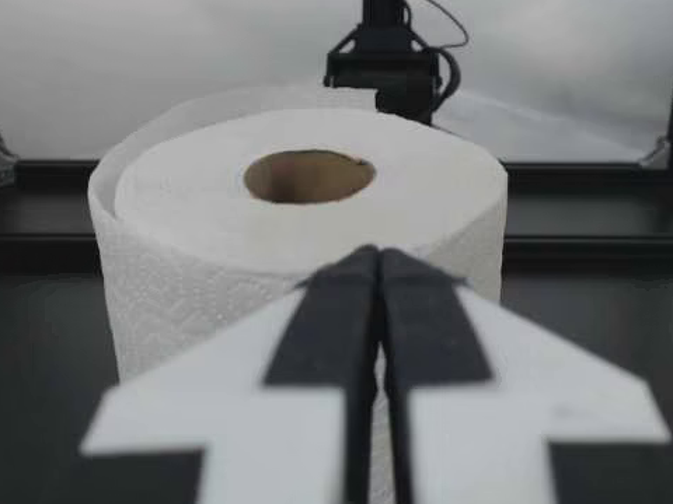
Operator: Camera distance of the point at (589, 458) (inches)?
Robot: 2.5 inches.
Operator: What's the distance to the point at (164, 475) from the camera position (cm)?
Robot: 6.3 centimeters.
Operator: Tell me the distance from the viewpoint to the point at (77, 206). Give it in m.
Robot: 0.824 meters.
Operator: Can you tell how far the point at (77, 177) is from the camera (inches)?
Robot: 34.4 inches.
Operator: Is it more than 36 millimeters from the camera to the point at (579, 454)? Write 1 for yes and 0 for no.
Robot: 1
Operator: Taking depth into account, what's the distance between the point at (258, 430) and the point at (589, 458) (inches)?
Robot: 1.0 inches.
